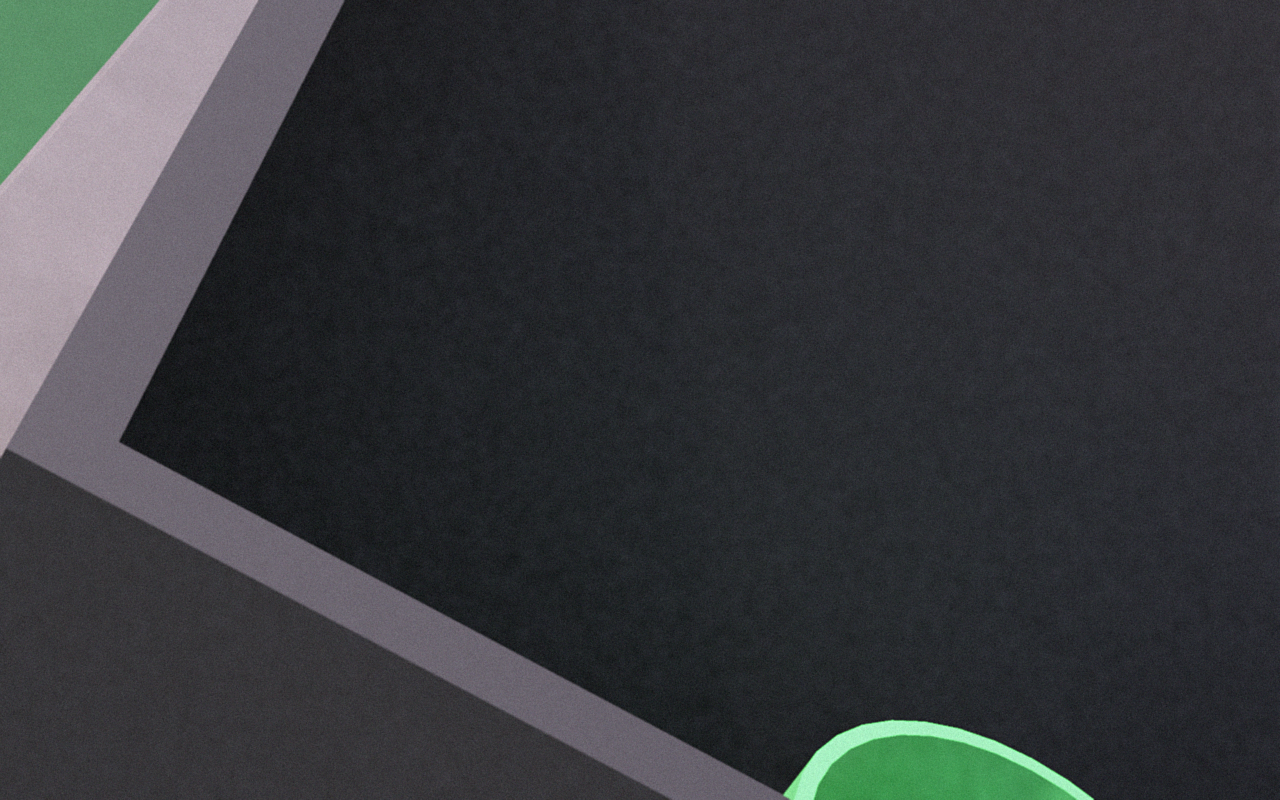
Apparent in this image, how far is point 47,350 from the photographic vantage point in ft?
2.256

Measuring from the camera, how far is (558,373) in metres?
0.639

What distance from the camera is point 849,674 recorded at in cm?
66.7

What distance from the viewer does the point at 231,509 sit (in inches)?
12.42

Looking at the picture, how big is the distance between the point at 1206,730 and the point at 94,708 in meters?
0.381

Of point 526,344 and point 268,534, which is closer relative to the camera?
point 268,534

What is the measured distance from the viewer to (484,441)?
650 millimetres

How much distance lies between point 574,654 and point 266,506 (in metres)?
0.069

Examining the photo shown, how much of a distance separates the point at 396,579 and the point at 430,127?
0.342 feet

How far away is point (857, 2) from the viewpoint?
23.18 inches

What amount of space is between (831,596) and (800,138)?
0.335 feet

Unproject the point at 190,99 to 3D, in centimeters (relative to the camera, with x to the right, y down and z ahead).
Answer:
(-10.7, -7.1, 78.5)

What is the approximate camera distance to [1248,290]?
60.8cm

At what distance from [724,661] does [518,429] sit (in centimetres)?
6.6

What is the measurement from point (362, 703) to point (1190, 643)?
362mm

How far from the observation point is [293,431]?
65.5 centimetres

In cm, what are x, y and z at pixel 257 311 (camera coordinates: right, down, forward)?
(-7.4, -1.7, 64.1)

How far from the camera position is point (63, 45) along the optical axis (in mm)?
2355

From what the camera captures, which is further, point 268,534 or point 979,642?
point 979,642

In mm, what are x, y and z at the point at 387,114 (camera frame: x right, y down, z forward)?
(-47, -53, 614)
